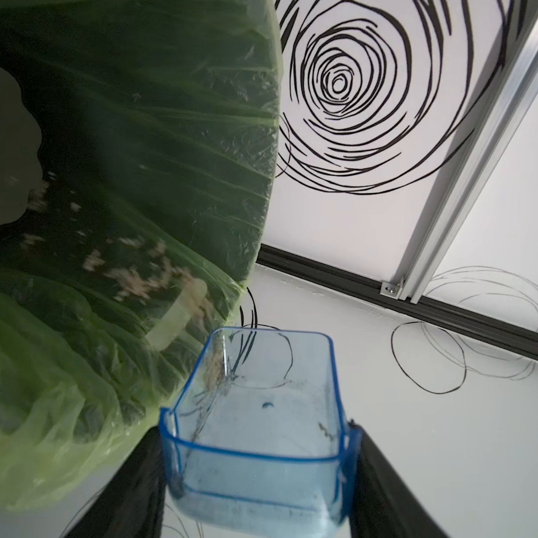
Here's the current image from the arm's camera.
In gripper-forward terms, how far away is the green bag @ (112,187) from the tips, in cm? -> Still 18.6 cm.
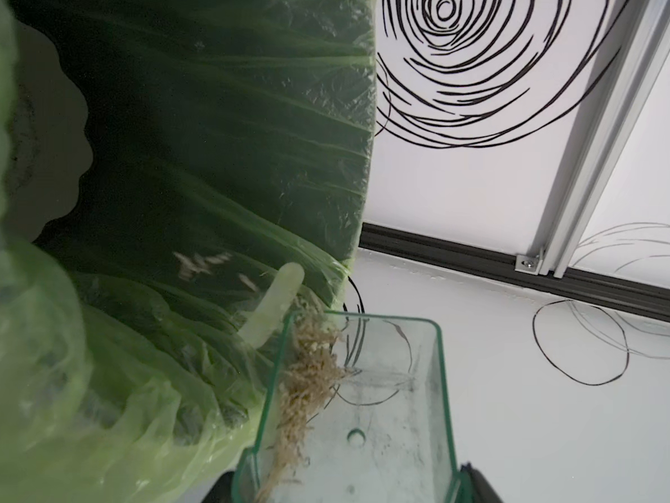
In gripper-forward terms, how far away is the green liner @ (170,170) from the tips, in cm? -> Still 19.6 cm.
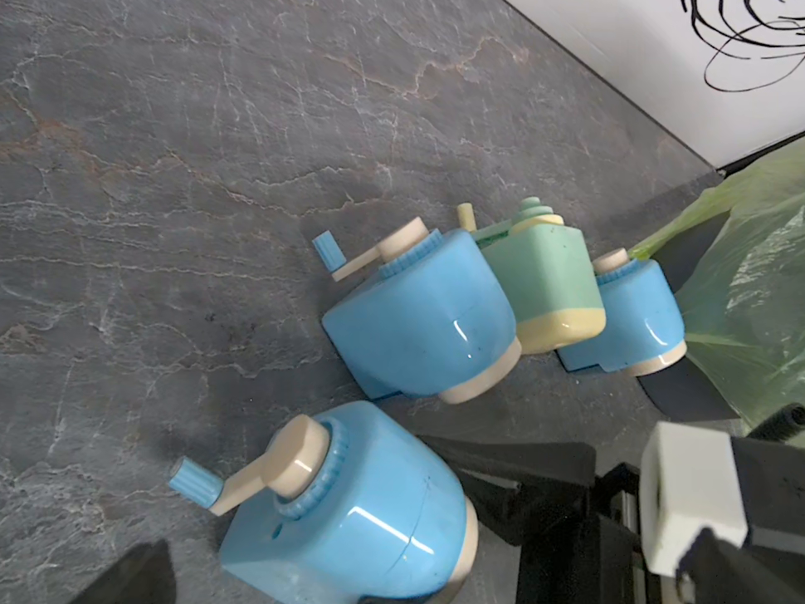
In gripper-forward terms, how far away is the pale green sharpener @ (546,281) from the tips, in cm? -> Still 21.2 cm.
